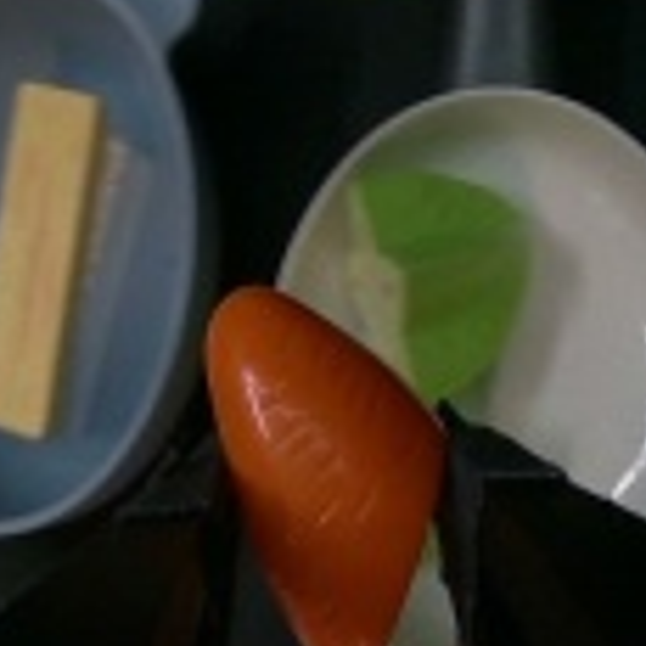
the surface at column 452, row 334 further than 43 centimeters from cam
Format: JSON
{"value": false}
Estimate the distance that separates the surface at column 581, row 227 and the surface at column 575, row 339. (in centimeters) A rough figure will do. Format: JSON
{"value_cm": 2}
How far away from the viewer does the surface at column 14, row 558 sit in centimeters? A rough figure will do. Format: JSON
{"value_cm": 29}
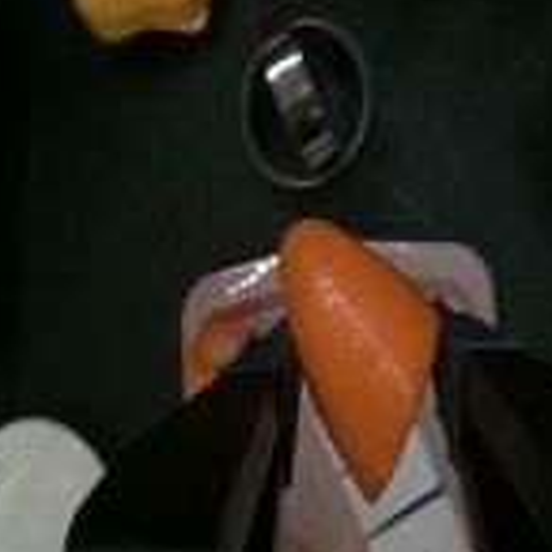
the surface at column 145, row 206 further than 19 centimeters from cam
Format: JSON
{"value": true}
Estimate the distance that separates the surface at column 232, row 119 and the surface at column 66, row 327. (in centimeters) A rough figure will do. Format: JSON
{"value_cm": 12}
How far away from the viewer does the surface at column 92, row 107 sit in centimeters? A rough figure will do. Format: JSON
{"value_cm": 33}
